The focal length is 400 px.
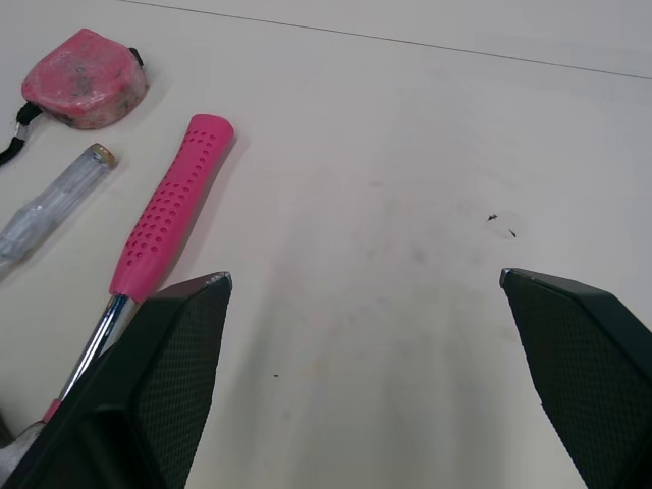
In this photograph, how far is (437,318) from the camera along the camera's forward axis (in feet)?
0.549

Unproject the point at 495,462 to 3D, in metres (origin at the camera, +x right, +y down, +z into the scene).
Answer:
(0.058, 0.075, 0.137)

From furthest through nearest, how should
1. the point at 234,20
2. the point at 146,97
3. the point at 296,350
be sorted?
the point at 234,20 > the point at 146,97 > the point at 296,350

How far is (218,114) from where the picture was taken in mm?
230

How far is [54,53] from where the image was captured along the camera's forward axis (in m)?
0.230

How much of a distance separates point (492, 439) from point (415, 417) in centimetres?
2.8

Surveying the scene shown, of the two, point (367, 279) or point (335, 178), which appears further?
point (335, 178)

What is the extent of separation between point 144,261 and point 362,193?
10.5 cm

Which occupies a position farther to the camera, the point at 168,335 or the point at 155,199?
the point at 155,199

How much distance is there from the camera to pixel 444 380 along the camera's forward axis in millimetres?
154

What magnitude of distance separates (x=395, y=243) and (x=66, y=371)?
0.149 metres

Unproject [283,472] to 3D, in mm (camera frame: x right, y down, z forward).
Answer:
(-16, 81, 141)

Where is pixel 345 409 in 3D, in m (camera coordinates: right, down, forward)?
(0.007, 0.062, 0.151)

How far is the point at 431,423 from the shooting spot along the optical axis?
147 mm

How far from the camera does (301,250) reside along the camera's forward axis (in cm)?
18.5

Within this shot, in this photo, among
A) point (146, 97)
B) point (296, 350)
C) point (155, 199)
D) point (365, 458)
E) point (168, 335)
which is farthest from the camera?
point (146, 97)

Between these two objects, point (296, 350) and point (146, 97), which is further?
point (146, 97)

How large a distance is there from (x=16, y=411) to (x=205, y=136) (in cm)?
14.1

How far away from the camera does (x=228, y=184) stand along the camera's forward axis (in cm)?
20.4

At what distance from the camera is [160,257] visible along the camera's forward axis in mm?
172

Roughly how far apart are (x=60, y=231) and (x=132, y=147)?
0.059 m

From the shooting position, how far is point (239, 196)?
20.1 cm

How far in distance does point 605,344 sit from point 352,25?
10.16 inches
